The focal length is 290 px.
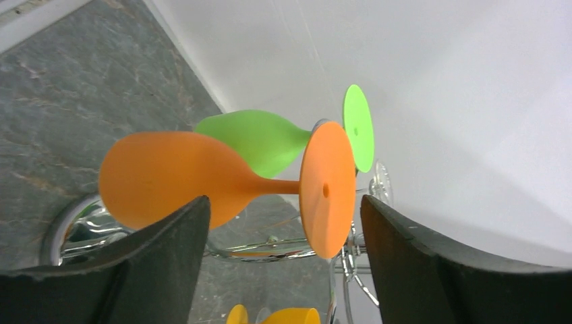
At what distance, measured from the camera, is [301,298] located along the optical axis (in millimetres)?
876

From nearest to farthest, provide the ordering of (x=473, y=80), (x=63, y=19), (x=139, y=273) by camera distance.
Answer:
(x=139, y=273) < (x=63, y=19) < (x=473, y=80)

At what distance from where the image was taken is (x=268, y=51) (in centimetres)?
55.3

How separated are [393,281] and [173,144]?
15.9 cm

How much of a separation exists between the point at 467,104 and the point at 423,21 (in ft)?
0.643

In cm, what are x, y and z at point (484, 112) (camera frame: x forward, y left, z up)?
(56.7, -38.1, 9.9)

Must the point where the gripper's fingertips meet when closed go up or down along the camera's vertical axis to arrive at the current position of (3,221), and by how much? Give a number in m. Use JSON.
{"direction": "down", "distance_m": 0.040}

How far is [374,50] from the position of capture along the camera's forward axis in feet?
1.687

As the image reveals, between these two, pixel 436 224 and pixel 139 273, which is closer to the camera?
pixel 139 273

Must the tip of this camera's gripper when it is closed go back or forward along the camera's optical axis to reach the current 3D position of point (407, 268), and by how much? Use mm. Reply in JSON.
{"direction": "back", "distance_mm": 61}

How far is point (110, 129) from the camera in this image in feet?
1.320

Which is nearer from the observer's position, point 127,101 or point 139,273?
point 139,273

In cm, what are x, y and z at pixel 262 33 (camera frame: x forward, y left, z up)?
(52.8, 5.2, 23.5)

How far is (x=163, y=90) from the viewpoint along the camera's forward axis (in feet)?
1.632

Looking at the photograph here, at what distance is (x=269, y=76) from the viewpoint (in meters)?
0.593

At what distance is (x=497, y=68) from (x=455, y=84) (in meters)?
0.067

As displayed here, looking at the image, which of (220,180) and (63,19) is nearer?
(220,180)

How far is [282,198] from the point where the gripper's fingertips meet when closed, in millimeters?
701

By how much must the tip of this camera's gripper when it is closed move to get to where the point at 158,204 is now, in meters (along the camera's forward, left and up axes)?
(0.039, 0.083, -0.008)

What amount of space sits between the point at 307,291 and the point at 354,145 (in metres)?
0.803

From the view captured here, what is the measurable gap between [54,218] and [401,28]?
556 mm

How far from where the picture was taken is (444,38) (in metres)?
0.480

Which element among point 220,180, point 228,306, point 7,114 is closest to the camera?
point 220,180

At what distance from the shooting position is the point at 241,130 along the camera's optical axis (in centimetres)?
27.5

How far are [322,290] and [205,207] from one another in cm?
101.3

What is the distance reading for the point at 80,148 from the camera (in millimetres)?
362

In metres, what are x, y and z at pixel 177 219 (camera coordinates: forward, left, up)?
(0.106, 0.041, -0.020)
